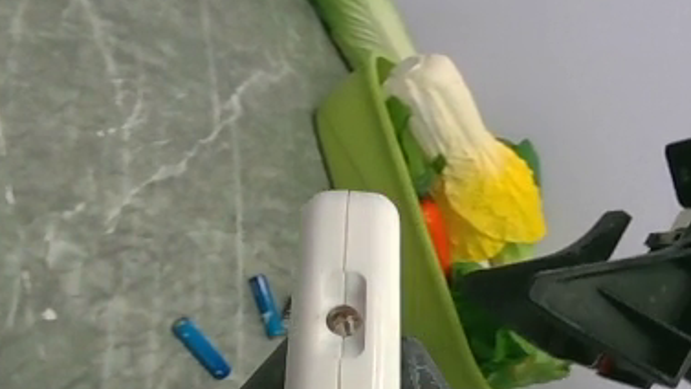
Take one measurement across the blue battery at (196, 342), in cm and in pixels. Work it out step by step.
Real span ≈ 4.4 cm
Edge pixels: (176, 320), (227, 376)
Span in the image = √((227 − 176)² + (376 − 320)²) = 76 px
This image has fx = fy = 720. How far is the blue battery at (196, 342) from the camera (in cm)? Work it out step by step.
Distance from the camera = focal length × real span / span in the image = 720 × 4.4 / 76 = 41.7 cm
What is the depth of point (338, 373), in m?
0.101
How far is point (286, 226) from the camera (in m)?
0.562
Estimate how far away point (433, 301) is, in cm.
61.4
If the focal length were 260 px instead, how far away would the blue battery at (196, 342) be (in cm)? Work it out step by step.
Distance from the camera = focal length × real span / span in the image = 260 × 4.4 / 76 = 15.1 cm
